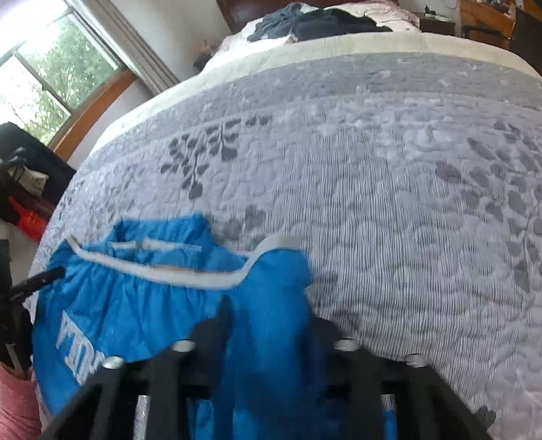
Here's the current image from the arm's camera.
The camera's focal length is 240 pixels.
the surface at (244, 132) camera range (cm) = 31
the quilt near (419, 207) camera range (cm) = 16
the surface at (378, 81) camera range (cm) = 27
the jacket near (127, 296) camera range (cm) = 18
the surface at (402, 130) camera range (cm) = 21
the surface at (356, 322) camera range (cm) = 14
